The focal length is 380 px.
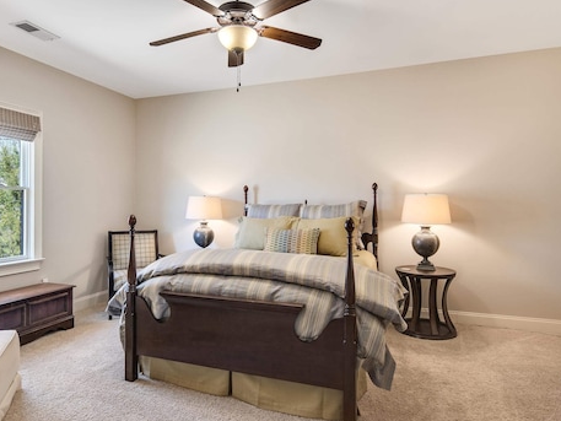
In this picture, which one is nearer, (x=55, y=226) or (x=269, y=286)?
(x=269, y=286)

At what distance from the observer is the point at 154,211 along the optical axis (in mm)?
5265

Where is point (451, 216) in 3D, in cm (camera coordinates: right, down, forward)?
(176, 7, 406)

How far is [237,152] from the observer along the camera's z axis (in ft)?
16.0

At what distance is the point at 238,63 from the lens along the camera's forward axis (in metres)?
2.91

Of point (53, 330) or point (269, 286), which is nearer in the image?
point (269, 286)

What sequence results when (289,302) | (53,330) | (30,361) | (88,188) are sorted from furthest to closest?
(88,188) > (53,330) > (30,361) > (289,302)

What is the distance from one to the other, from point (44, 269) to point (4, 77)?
1.94 metres

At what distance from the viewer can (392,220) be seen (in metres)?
4.26

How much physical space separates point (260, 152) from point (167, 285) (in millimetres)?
2678

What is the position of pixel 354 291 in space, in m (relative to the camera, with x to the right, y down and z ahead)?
(0.39, 0.44, 2.07)

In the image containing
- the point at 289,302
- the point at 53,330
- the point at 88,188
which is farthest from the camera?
the point at 88,188

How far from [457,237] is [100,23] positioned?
12.8 ft

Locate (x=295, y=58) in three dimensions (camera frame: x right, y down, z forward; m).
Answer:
(0.14, -1.54, 3.93)

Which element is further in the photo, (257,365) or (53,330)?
(53,330)

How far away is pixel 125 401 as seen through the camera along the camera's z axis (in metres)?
2.29

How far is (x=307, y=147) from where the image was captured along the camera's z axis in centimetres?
459

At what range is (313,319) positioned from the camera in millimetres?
2132

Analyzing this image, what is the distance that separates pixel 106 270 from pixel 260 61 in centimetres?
318

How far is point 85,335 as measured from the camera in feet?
11.4

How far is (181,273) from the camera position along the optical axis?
2510 millimetres

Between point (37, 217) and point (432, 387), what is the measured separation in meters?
3.93

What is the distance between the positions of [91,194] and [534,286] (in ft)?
16.2
